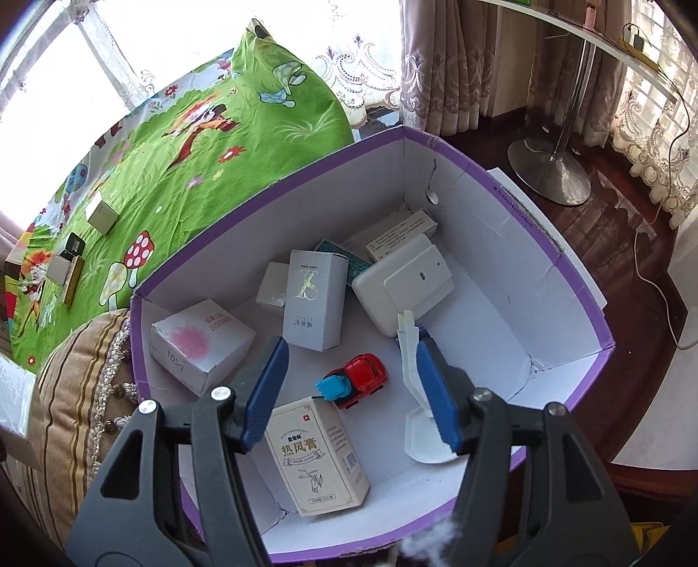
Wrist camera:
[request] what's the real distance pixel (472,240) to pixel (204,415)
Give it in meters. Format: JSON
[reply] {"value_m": 0.236}
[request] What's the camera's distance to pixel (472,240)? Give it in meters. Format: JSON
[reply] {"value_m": 0.228}
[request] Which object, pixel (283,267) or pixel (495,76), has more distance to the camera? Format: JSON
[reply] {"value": "pixel (495,76)"}
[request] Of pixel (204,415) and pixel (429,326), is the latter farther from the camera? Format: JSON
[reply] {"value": true}
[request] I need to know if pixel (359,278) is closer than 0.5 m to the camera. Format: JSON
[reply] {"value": true}
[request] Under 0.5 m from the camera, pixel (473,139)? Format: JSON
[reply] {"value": false}
